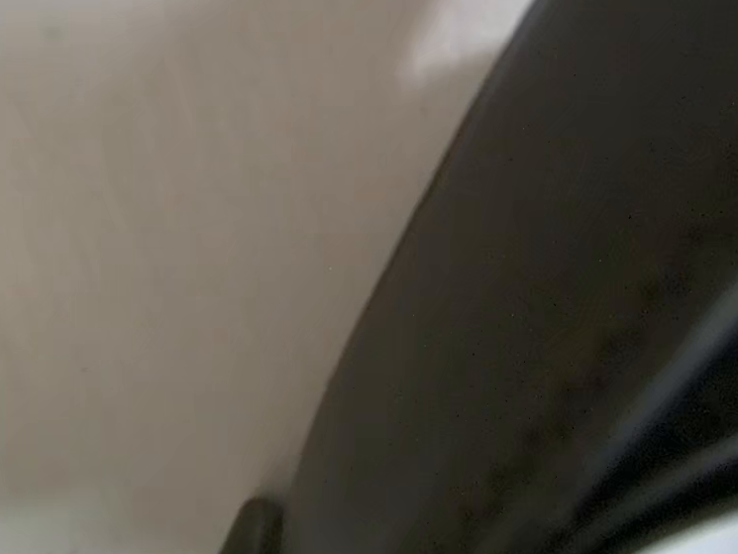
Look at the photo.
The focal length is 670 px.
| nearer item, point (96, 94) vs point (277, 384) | Point (96, 94). |
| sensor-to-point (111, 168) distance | 72mm. |
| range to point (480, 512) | 65mm. |
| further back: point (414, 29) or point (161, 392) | Point (161, 392). |
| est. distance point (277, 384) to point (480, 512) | 33mm. |
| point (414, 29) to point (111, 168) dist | 36mm. |
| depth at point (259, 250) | 79mm. |
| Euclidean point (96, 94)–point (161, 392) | 38mm. |
